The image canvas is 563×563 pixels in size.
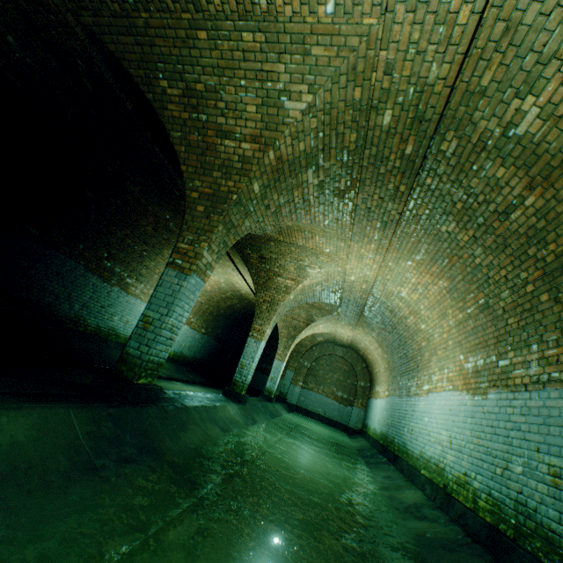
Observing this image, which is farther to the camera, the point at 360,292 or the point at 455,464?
the point at 360,292

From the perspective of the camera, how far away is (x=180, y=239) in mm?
4355

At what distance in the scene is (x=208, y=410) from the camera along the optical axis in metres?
5.37

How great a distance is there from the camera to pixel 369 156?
13.6 feet

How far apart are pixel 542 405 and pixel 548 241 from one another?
1842 millimetres

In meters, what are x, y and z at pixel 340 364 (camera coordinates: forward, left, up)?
(17.72, -3.74, -5.23)

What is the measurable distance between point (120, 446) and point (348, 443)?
35.5 feet

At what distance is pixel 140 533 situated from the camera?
189 centimetres

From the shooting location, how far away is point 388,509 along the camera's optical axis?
441 centimetres

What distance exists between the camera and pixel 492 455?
375cm

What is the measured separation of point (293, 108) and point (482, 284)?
3942mm

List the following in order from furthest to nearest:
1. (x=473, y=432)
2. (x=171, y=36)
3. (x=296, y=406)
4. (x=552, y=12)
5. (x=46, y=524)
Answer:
1. (x=296, y=406)
2. (x=473, y=432)
3. (x=171, y=36)
4. (x=552, y=12)
5. (x=46, y=524)

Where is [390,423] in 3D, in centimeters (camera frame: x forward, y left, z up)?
(967, -373, -488)

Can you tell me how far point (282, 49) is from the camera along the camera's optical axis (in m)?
3.29

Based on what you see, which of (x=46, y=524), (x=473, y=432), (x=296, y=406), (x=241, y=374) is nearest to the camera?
(x=46, y=524)

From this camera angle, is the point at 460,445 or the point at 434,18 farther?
the point at 460,445

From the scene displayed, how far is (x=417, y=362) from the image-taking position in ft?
26.3

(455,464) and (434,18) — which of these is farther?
(455,464)

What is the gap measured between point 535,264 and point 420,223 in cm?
191

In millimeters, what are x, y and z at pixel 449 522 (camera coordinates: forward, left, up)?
(3865, -2301, -3304)

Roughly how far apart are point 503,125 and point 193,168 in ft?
13.3

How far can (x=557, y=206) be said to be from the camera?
300 cm

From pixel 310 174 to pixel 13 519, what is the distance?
188 inches
